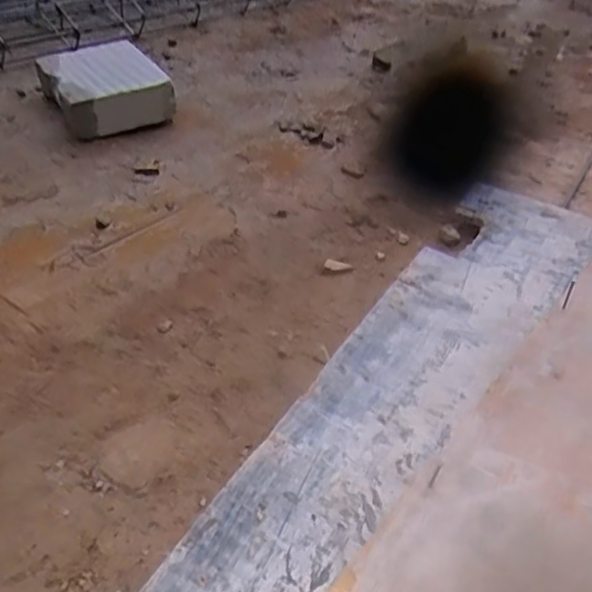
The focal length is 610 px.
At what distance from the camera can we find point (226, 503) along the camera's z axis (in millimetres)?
528

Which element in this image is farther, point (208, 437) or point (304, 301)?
point (304, 301)

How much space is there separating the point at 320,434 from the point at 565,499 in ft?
0.74

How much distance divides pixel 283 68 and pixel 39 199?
0.76m

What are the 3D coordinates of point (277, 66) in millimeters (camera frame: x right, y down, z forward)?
(-46, -562, 1482)

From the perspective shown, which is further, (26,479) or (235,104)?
(235,104)

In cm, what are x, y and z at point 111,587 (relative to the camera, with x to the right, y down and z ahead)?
(-15.0, 23.8, 49.5)

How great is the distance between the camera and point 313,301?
0.79 metres

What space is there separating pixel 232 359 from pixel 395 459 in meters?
0.23

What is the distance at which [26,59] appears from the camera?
1.36 meters

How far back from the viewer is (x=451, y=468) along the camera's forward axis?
0.55 meters

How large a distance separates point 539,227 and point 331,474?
1.778 feet

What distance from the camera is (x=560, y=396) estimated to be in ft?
2.04

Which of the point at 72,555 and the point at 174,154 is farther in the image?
the point at 174,154

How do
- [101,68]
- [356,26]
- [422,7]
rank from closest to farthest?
1. [101,68]
2. [356,26]
3. [422,7]

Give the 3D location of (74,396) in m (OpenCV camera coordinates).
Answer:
(-0.236, 0.107, 0.645)

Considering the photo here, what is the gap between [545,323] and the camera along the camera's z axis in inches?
27.94

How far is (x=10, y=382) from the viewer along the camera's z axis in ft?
2.17

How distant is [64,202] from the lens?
0.95m

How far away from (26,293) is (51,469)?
0.939ft

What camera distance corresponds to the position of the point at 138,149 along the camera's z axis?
1092 mm

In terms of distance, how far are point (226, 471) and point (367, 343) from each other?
0.21 metres

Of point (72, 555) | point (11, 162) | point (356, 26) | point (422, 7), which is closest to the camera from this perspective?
point (72, 555)
